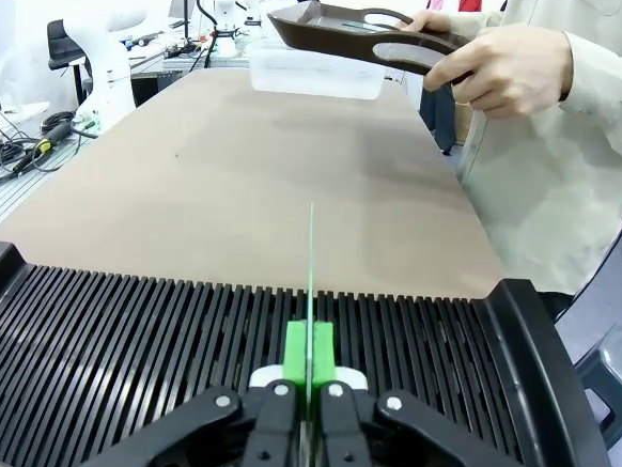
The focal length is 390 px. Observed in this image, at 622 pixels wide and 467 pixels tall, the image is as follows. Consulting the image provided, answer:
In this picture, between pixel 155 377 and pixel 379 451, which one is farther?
pixel 155 377

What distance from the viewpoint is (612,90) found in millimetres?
256

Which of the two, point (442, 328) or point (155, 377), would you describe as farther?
point (442, 328)

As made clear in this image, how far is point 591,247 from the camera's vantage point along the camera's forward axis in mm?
405

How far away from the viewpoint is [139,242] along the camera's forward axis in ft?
1.179

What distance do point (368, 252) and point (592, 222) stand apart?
0.305 m

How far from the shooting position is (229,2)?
1.717 metres

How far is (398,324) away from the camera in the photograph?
0.892 feet

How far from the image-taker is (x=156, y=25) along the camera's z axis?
2.850 m

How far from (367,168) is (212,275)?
0.952 ft

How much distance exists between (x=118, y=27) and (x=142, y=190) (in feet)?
2.322

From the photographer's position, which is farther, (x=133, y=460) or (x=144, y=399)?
(x=144, y=399)

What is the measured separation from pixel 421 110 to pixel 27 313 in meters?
3.262

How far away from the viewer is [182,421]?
87 mm

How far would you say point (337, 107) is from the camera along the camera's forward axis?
75.8 cm

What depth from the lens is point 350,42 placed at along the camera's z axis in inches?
13.92

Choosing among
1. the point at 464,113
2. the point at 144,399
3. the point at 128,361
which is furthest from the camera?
the point at 464,113

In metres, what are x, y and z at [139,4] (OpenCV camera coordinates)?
(-0.475, -0.645, 0.858)

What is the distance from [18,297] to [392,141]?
57.5cm

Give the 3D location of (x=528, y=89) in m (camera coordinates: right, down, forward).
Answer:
(0.192, -0.128, 0.282)

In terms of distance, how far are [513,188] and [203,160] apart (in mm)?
432

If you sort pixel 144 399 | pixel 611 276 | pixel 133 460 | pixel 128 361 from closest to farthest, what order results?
pixel 133 460
pixel 144 399
pixel 128 361
pixel 611 276

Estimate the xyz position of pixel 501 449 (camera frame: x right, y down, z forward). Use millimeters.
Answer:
(118, 132, 187)
